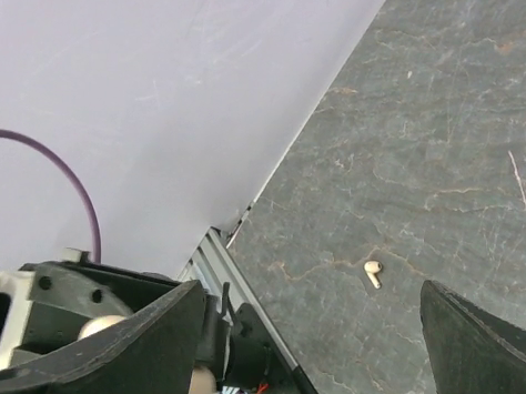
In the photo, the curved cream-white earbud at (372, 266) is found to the right of the gripper.
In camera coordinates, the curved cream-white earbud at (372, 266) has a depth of 49.0 centimeters.
